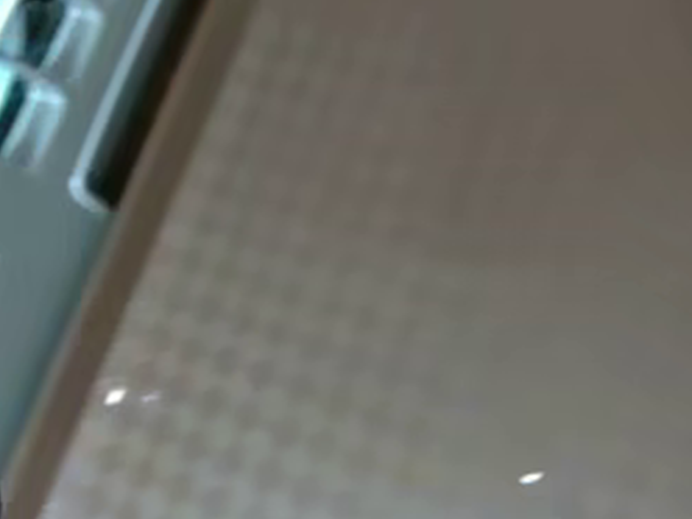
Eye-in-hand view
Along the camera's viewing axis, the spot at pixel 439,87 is 15.1 inches out.
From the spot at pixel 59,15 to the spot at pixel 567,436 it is 10.5 inches.
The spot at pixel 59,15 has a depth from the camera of 15.2 inches.
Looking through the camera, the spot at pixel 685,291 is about 12.8 inches away.
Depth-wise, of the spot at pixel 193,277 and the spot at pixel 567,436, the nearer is the spot at pixel 567,436.
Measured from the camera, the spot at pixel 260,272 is 15.4 inches away.
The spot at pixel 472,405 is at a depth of 13.6 inches.
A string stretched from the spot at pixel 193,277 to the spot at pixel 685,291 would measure 8.1 inches.
